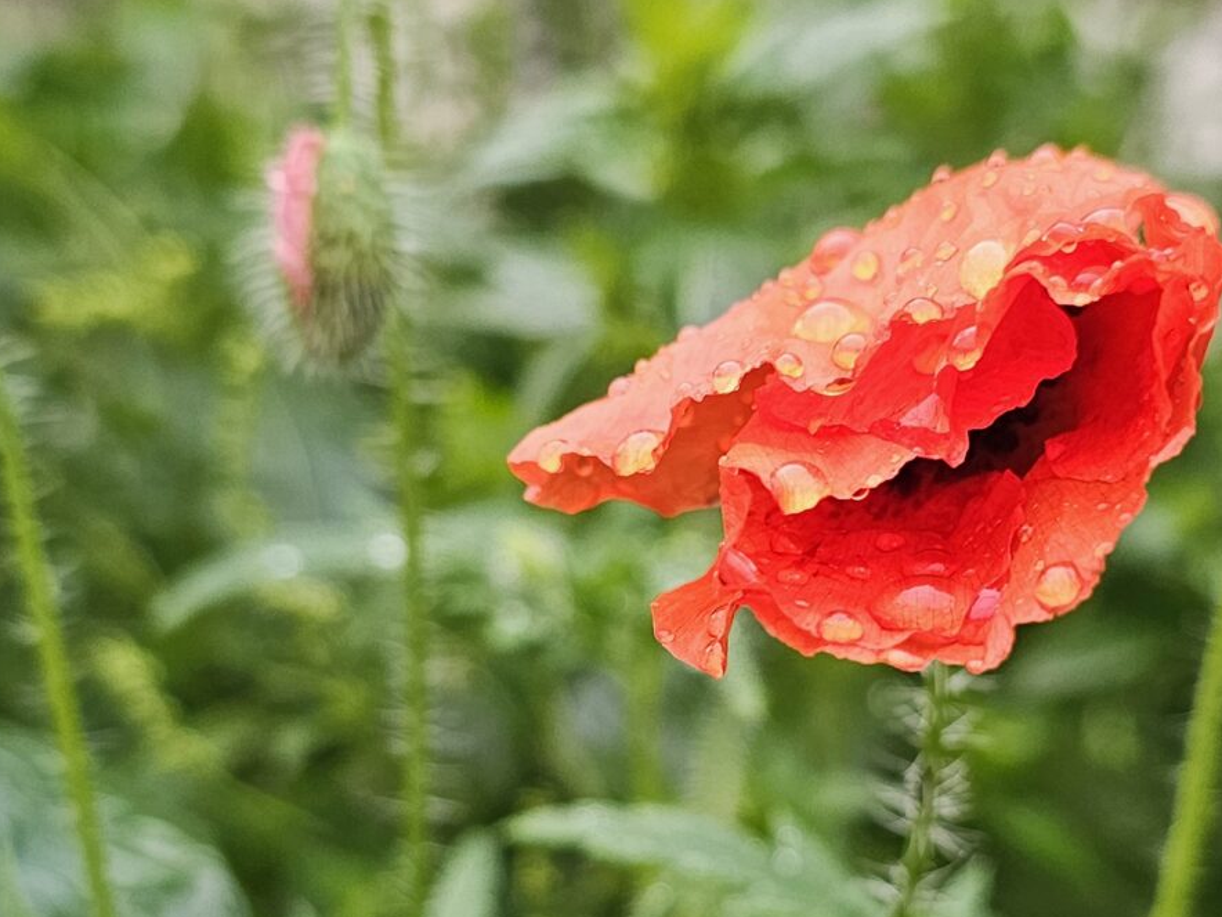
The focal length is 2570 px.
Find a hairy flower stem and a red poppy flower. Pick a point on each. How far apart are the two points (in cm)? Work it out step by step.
Hairy flower stem: at (407, 408), depth ~ 22.3 cm
Red poppy flower: at (917, 418), depth ~ 18.0 cm
Offset in the image plane ~ 4.1 cm
Depth offset = 22.3 - 18.0 = 4.3 cm
Straight-line distance = sqrt(offset in the image plane**2 + depth offset**2) = sqrt(4.1**2 + 4.3**2) = 5.9 cm
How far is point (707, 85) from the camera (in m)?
0.325
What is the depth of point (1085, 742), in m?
0.357
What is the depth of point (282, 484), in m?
0.348
